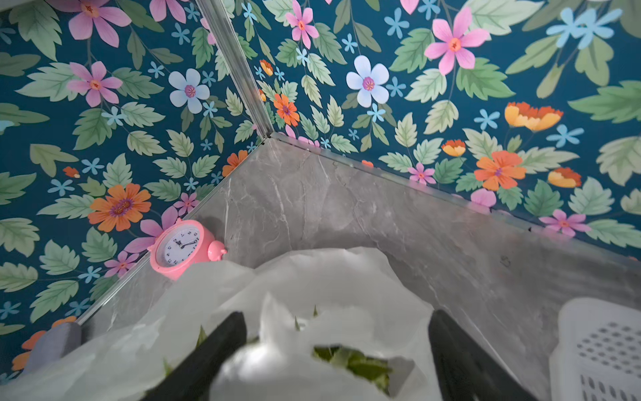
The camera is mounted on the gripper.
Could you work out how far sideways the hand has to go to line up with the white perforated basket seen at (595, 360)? Right 31.1 cm.
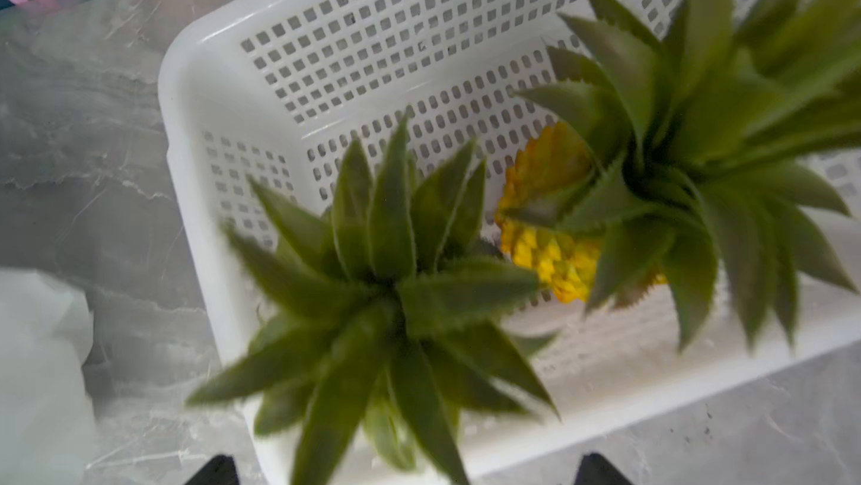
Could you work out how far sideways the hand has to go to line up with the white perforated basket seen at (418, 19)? Right 1.3 cm.
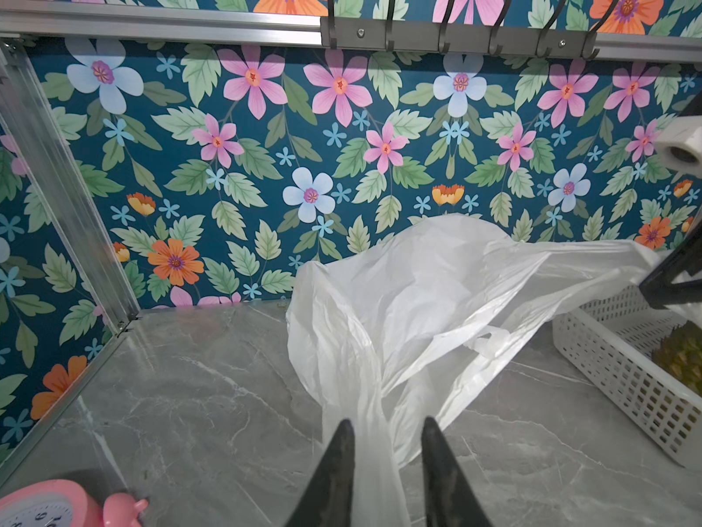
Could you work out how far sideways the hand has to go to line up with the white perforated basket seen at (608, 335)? Right 24.9 cm.
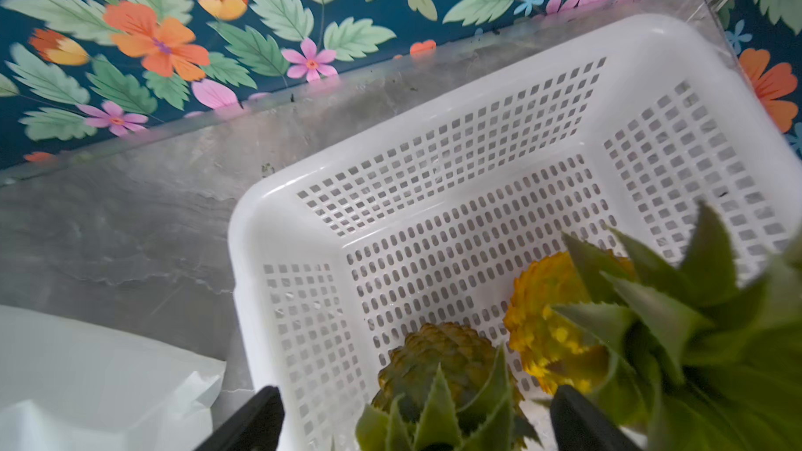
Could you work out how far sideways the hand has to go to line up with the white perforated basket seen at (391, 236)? Left 2.0 cm.
